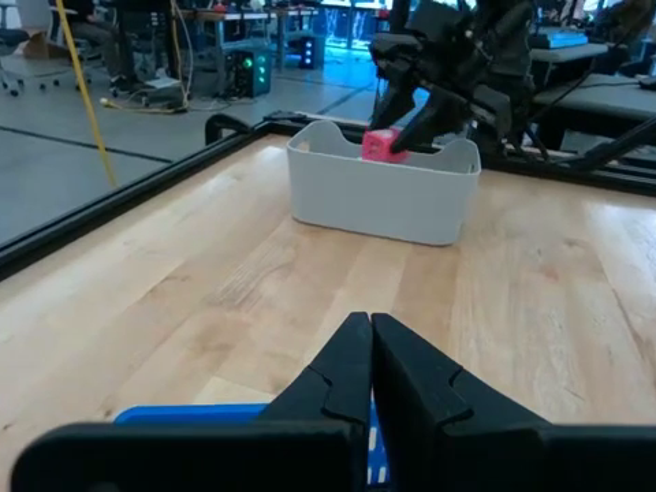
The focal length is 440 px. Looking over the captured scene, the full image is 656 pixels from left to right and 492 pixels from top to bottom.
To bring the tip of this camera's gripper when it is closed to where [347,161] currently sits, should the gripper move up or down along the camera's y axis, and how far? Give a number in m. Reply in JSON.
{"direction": "up", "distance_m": 0.101}

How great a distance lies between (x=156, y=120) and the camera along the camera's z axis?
3.706 m

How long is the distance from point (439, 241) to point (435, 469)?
1.337 feet

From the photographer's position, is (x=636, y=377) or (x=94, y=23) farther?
(x=94, y=23)

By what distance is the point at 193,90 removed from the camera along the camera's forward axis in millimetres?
4374

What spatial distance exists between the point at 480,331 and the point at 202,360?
0.211m

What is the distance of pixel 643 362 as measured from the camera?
0.327m

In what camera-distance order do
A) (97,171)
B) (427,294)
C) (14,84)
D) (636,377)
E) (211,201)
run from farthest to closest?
1. (14,84)
2. (97,171)
3. (211,201)
4. (427,294)
5. (636,377)

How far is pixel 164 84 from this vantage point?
4048mm

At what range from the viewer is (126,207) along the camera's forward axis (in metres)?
0.478

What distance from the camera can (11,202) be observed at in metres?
2.285

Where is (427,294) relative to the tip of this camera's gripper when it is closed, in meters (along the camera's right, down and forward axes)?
(0.076, 0.022, 0.276)

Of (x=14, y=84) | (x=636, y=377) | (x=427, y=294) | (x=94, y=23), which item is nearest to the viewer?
(x=636, y=377)

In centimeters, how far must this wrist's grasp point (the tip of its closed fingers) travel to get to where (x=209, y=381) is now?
20.8

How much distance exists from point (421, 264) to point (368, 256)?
5.2 cm

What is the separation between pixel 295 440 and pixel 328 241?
42.1cm

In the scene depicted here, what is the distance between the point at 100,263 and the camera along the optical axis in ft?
1.281

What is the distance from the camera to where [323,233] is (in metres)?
0.470

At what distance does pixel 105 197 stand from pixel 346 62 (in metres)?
4.802

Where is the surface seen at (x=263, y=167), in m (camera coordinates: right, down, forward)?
(-0.091, -0.111, 0.624)

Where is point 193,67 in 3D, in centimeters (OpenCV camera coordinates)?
(-128.2, -169.8, 420.4)

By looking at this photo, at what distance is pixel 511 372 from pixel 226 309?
0.218 metres

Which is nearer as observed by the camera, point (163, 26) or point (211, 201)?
point (211, 201)

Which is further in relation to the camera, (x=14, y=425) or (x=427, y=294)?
(x=427, y=294)

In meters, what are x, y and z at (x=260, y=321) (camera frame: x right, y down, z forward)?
(-0.052, 0.058, 0.339)

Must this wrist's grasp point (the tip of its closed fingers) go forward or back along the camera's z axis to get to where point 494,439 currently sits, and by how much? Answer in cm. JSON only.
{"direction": "back", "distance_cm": 6.6}

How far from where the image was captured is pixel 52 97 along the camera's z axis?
415.9 centimetres
